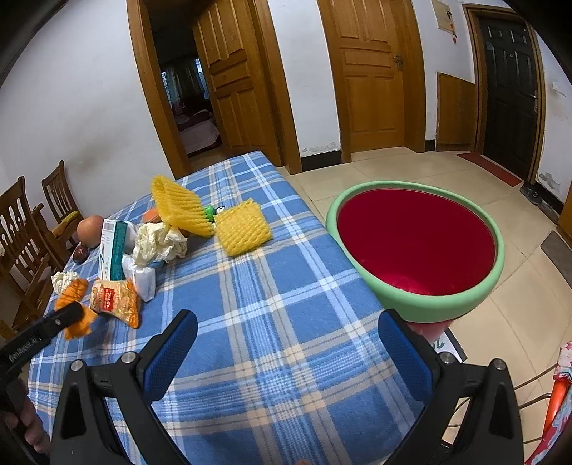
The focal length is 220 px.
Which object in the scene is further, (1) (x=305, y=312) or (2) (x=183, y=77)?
(2) (x=183, y=77)

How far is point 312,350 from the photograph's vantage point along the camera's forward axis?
0.143 meters

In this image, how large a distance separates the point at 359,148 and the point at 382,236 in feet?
6.019

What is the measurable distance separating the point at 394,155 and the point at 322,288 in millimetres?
2068

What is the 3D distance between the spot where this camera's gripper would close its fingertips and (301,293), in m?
0.053

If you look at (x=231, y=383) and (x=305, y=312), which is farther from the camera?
(x=305, y=312)

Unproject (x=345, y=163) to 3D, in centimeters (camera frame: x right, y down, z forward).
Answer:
(50.0, -72.3, 172.1)

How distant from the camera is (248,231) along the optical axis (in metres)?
0.229

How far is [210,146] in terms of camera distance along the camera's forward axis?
299.3cm

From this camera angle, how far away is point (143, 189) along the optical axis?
1.445 meters

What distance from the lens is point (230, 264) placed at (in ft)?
0.733

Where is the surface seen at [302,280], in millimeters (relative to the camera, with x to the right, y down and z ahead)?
(14, 28, 191)

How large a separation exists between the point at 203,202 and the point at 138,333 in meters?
0.238

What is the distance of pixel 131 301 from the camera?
0.183 m

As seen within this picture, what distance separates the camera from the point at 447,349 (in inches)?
12.30

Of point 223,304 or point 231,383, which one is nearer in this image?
point 231,383

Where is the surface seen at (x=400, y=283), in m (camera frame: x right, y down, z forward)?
(0.251, 0.077, 0.437)

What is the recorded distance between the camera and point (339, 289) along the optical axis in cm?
17.6

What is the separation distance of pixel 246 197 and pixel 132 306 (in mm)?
222

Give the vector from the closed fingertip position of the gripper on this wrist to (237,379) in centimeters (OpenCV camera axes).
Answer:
(-3.7, 5.6, 0.4)

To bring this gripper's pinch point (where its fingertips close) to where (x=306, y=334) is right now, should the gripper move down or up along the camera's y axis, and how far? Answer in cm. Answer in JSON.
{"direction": "down", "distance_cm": 2.7}

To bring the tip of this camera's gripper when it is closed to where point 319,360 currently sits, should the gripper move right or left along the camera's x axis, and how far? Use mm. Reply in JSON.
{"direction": "right", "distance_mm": 21}

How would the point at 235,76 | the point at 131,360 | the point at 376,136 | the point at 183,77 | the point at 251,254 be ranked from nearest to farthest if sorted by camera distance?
the point at 131,360
the point at 251,254
the point at 235,76
the point at 376,136
the point at 183,77

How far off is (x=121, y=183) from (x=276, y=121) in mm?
1357

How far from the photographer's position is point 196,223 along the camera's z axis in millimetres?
235

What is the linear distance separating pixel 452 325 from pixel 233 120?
7.411ft

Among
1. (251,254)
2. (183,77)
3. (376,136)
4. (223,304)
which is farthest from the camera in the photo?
(183,77)
